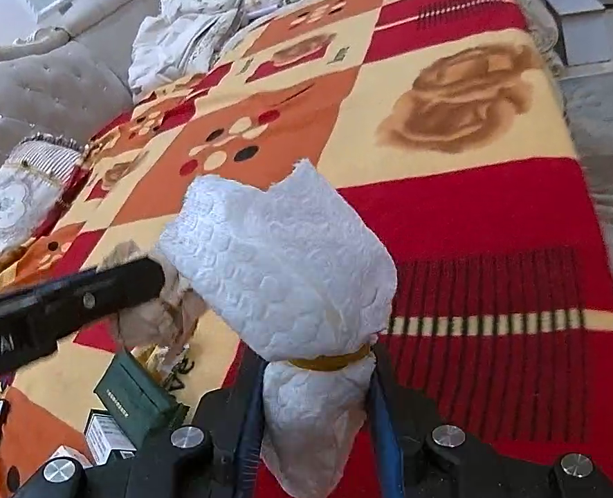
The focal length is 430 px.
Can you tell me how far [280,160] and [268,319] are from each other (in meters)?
0.369

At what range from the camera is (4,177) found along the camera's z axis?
1.070 m

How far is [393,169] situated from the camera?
13.56 inches

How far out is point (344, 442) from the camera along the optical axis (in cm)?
10.1

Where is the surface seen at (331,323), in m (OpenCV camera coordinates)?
(0.005, 0.016, 0.090)

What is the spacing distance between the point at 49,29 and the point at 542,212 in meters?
2.037

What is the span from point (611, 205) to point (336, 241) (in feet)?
3.025

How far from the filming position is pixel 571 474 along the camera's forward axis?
6.0 centimetres

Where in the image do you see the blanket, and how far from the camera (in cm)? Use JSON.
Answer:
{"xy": [477, 207], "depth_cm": 27.5}

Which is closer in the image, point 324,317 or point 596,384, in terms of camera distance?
point 324,317

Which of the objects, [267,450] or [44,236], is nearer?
[267,450]

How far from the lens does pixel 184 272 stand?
10.1 centimetres

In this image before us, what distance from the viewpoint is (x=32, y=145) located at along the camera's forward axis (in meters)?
1.167

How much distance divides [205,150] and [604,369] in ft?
1.716

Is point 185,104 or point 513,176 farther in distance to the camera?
point 185,104

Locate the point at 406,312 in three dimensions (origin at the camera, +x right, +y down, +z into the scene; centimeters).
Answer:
(5.9, 3.7, 24.6)

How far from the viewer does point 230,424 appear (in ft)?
0.274

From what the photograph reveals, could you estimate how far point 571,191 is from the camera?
243mm
